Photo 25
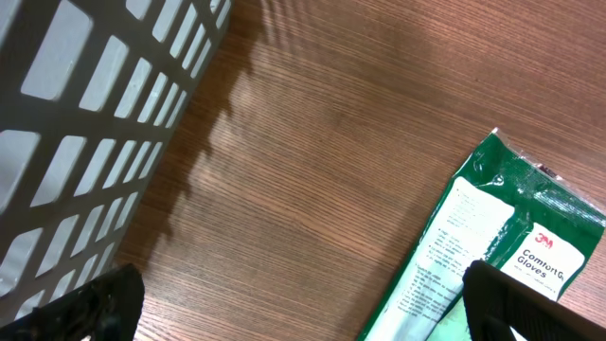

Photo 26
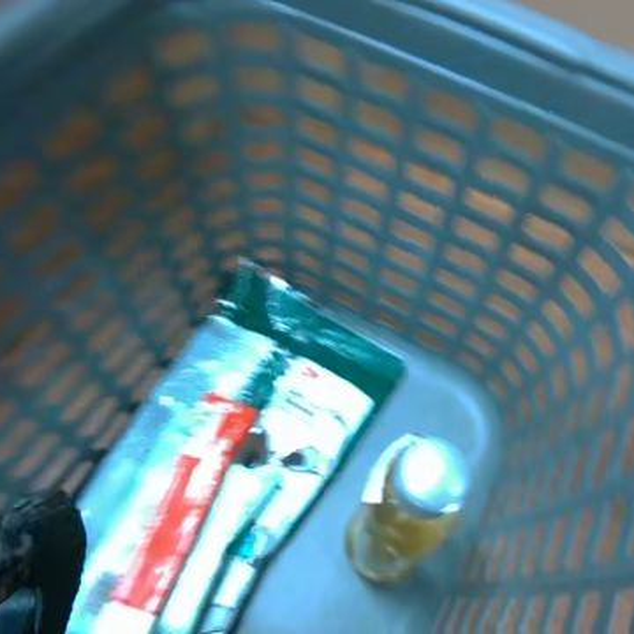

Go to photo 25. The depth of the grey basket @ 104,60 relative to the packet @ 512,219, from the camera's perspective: closer.
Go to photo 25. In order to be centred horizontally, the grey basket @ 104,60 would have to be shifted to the right.
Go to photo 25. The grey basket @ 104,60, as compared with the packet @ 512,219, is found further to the left in the image.
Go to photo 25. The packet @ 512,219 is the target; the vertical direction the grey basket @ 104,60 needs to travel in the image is down.
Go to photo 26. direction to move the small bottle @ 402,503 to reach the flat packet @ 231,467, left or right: left
